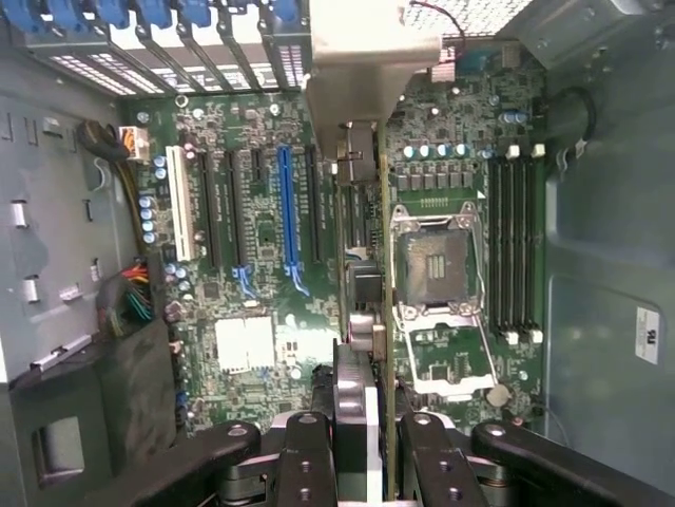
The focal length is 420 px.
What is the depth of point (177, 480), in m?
0.080
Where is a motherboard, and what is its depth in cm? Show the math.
Location: (239, 198)
Edge pixels: (166, 276), (540, 242)
Apparent size = √((540 - 166)² + (276 - 242)²) = 376 px
Real size ≈ 30.1 cm
Distance = focal length × real size / apparent size = 420 × 30.1 / 376 = 33.6 cm
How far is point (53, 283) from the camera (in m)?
0.227
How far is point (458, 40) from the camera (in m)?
0.282
